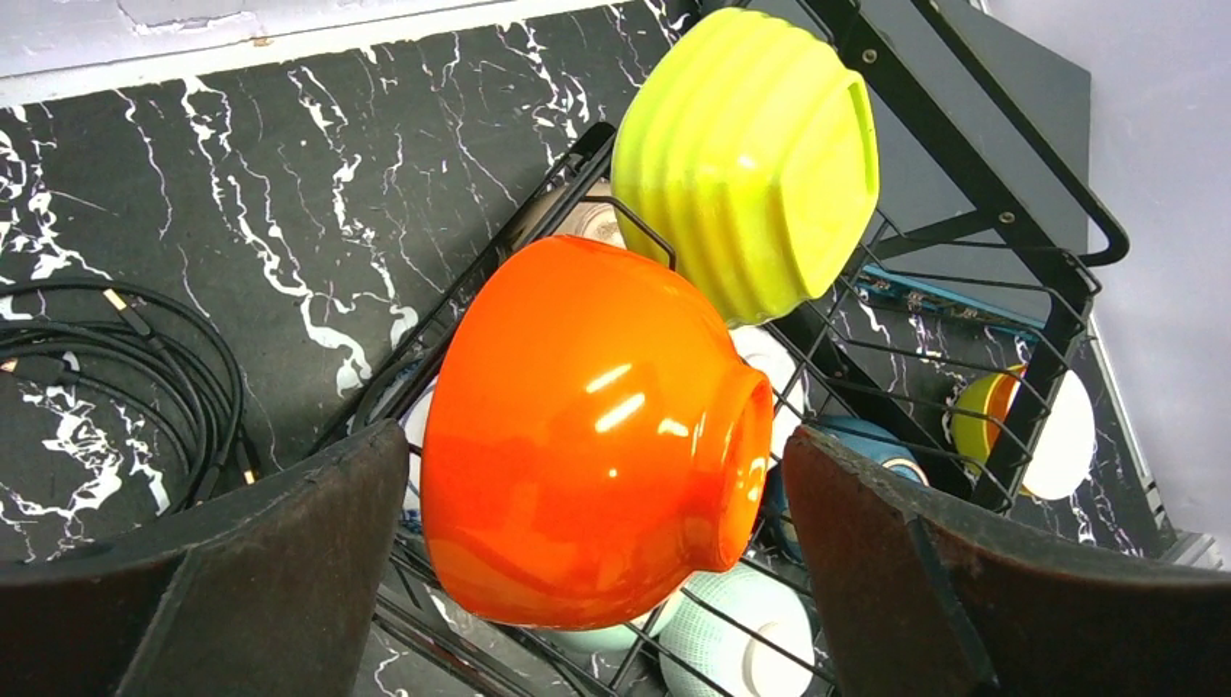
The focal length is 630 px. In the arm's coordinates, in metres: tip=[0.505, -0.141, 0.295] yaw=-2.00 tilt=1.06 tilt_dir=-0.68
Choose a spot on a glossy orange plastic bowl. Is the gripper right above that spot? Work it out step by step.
Glossy orange plastic bowl: at (581, 421)
Spot straight below the gripper: (594, 429)
Error right in the image ≈ -0.009 m
Error up in the image ≈ 0.001 m
Image right, in the arm's axes = (cos(yaw), sin(yaw)) = (cos(-2.00), sin(-2.00)) = (-0.416, -0.909)
Image up, in the arm's axes = (-sin(yaw), cos(yaw)) = (0.909, -0.416)
Move = error right × image right + error up × image up = -0.009 × (-0.416, -0.909) + 0.001 × (0.909, -0.416) = (0.005, 0.008) m
New position = tip + move = (0.505, -0.141) + (0.005, 0.008) = (0.510, -0.133) m
Length of the move = √(0.005² + 0.008²) = 0.009 m
Lined up (within 0.02 m)? 0.009 < 0.02, so yes
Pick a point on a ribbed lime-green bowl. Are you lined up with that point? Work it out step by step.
Ribbed lime-green bowl: at (741, 160)
Spot straight below the gripper: (594, 429)
Error right in the image ≈ 0.044 m
Error up in the image ≈ 0.076 m
Image right, in the arm's axes = (cos(yaw), sin(yaw)) = (cos(-2.00), sin(-2.00)) = (-0.416, -0.909)
Image up, in the arm's axes = (-sin(yaw), cos(yaw)) = (0.909, -0.416)
Move = error right × image right + error up × image up = 0.044 × (-0.416, -0.909) + 0.076 × (0.909, -0.416) = (0.051, -0.072) m
New position = tip + move = (0.505, -0.141) + (0.051, -0.072) = (0.556, -0.213) m
Length of the move = √(0.051² + (-0.072)²) = 0.088 m
Lined up (within 0.02 m)? 0.088 ≥ 0.02, so no
